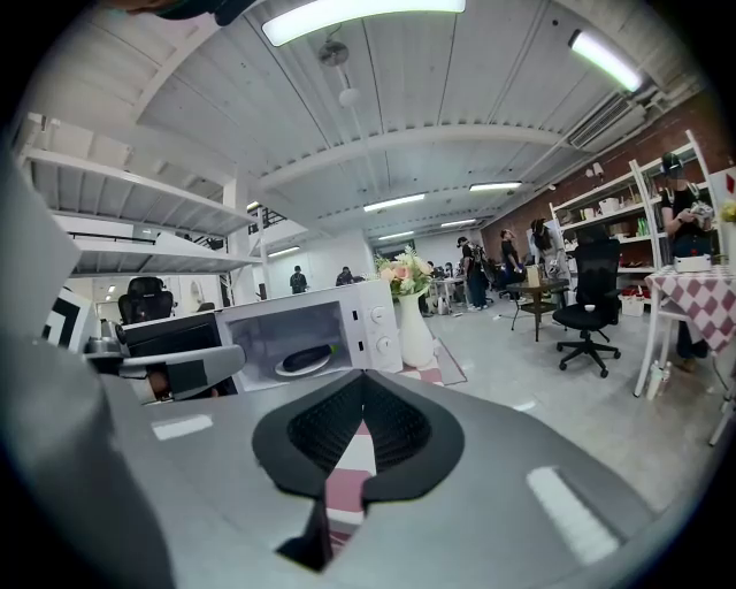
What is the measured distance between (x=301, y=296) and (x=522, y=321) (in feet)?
10.256

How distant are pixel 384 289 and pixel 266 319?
0.463 metres

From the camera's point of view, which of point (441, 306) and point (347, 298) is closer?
point (347, 298)

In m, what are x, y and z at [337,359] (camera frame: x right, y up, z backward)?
(-0.083, -0.208, -0.447)

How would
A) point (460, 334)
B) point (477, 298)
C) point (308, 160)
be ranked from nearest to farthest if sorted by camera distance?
point (308, 160) < point (460, 334) < point (477, 298)

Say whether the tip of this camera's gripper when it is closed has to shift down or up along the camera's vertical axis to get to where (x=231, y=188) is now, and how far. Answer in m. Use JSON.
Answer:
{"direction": "up", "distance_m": 1.245}

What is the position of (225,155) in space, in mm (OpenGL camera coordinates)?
(-1767, 1585, -1495)

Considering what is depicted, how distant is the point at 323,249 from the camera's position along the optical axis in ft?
14.711

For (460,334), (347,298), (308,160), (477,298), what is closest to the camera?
(347,298)

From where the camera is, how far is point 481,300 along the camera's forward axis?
3266mm

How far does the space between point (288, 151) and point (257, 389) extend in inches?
101.85

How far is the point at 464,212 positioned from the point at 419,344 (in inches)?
200.57

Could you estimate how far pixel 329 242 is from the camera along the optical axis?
4.460 metres

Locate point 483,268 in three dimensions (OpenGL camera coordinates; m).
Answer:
(2.377, 0.300, -3.189)

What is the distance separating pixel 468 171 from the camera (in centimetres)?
283.5

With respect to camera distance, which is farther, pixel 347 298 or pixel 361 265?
pixel 361 265

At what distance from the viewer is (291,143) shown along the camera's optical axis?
67.08 inches

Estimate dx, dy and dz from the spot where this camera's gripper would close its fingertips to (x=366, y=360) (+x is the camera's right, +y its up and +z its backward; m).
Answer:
(0.003, -0.140, -0.306)

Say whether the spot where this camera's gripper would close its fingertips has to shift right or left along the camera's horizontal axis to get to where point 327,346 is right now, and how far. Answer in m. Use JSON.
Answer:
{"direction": "left", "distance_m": 0.108}

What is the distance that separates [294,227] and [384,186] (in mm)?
2489

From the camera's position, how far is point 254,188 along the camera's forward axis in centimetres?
208.4

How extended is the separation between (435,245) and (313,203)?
10.269 ft

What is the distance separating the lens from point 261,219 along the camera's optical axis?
5.165 feet

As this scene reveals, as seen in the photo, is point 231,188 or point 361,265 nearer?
point 231,188

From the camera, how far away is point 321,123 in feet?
5.002

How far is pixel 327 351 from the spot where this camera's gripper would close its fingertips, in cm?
38.8

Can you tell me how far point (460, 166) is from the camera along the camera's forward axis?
2.632 meters
